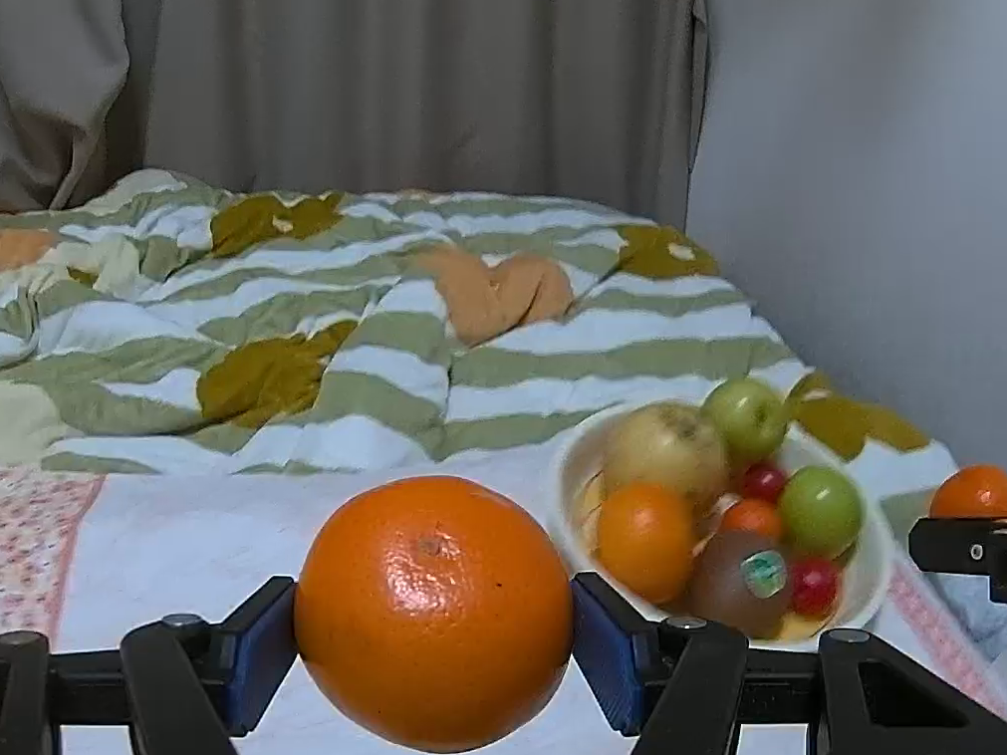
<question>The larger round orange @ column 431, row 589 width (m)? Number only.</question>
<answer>0.054</answer>
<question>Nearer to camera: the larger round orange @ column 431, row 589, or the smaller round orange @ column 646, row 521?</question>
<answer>larger round orange</answer>
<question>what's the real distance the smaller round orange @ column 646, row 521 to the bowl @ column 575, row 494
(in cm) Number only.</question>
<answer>7.7</answer>
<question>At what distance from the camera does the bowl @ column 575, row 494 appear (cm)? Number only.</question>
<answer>40.9</answer>
